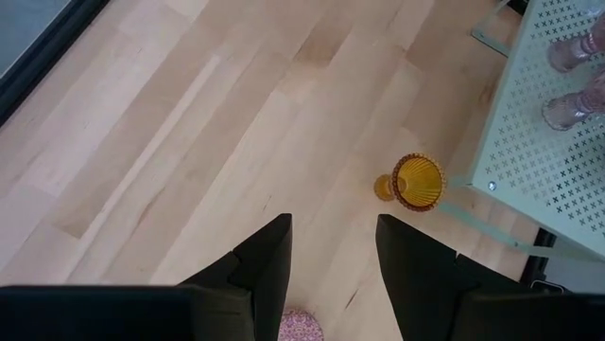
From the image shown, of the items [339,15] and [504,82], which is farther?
[339,15]

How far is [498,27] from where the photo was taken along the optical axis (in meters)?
0.52

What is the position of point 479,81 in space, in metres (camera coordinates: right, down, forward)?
(0.287, -0.151, 0.500)

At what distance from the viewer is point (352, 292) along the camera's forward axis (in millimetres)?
414

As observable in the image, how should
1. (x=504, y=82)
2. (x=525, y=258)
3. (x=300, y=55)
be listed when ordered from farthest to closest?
(x=525, y=258), (x=300, y=55), (x=504, y=82)

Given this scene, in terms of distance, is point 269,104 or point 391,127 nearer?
point 269,104

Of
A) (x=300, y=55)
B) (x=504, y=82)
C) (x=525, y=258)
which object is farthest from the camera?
(x=525, y=258)

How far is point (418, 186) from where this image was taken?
1.194 feet

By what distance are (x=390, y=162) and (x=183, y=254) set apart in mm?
308

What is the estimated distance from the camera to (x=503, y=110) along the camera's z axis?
1.099ft

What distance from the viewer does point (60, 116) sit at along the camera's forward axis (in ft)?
1.21

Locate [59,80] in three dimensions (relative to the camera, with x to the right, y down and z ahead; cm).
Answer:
(-30.4, -11.4, 37.3)

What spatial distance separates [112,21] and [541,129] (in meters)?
0.54

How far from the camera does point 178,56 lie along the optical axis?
40.7 centimetres

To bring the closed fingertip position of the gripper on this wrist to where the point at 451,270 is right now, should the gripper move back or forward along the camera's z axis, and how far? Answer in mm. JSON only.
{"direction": "back", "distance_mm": 44}

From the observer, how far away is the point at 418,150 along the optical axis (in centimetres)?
46.1

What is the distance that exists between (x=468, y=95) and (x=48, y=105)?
59.0 cm

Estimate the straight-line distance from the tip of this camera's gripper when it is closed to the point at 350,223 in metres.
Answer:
0.32

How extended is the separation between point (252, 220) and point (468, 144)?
352mm

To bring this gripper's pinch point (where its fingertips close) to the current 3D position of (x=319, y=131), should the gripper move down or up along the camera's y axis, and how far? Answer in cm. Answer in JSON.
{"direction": "up", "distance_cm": 7.9}

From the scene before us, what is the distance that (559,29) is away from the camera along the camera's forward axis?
0.37 meters

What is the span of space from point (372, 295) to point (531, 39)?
373 millimetres

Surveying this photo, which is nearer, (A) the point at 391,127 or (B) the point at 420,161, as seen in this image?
(B) the point at 420,161

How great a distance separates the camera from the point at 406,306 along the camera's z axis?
3.25 inches

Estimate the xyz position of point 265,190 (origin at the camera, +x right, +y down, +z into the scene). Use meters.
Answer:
(-0.053, 0.023, 0.408)

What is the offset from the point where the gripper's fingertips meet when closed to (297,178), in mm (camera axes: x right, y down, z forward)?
(-21, -13, 309)
